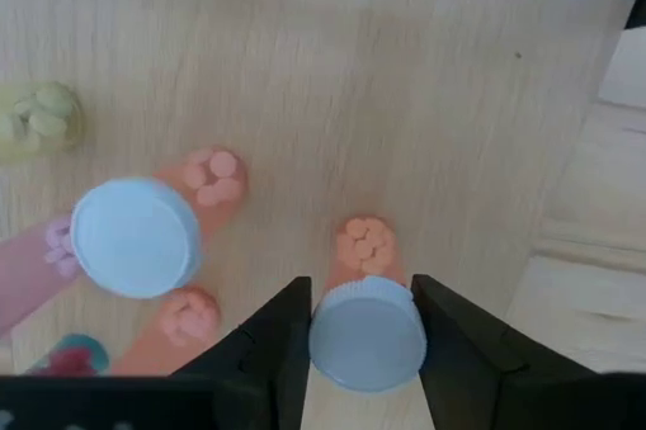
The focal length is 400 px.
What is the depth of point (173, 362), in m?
0.163
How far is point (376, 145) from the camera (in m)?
0.141
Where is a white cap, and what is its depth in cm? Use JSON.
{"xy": [135, 223], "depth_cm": 8.5}
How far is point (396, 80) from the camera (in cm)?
13.3
